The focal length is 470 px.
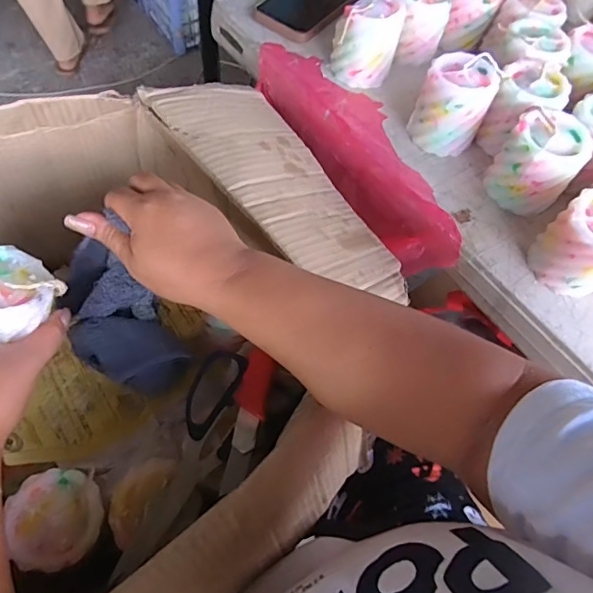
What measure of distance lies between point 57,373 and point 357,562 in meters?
0.350

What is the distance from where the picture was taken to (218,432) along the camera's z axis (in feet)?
1.245

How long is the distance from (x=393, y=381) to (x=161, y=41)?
1.729m

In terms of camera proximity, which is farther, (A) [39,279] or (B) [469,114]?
(B) [469,114]

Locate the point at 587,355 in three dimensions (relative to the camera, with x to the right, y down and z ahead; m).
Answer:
(0.246, 0.050, 0.409)

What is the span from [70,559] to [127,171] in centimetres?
37.4

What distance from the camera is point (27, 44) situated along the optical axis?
5.193 feet

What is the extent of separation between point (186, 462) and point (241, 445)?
0.047 m

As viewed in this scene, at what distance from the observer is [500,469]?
0.860ft

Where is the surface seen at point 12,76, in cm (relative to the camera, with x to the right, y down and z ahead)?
(-93.3, -72.5, 152.4)

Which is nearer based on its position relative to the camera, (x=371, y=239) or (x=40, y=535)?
(x=40, y=535)

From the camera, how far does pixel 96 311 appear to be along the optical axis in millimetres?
387

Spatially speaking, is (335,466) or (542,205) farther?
(542,205)

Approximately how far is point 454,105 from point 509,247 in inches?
5.66

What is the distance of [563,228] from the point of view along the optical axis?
404 mm

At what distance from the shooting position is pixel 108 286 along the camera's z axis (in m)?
0.371

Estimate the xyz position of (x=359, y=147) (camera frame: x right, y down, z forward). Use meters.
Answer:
(0.067, -0.157, 0.501)

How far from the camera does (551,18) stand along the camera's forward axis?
519mm

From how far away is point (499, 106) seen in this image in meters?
0.470

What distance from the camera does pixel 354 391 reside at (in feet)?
1.008

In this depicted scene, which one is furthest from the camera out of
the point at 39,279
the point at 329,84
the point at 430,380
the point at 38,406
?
the point at 329,84

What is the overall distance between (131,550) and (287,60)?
515 mm

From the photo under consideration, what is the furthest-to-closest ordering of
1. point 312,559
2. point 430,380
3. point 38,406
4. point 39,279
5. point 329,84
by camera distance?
point 329,84 → point 38,406 → point 312,559 → point 39,279 → point 430,380
